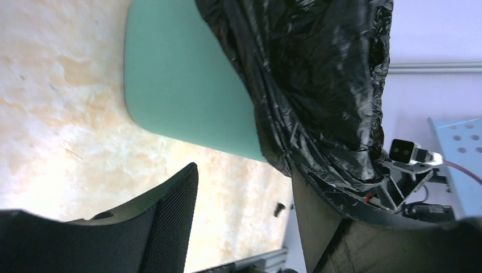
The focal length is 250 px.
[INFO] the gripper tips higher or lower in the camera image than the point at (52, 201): higher
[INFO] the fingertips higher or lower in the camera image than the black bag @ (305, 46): lower
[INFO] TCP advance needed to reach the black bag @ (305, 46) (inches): 2
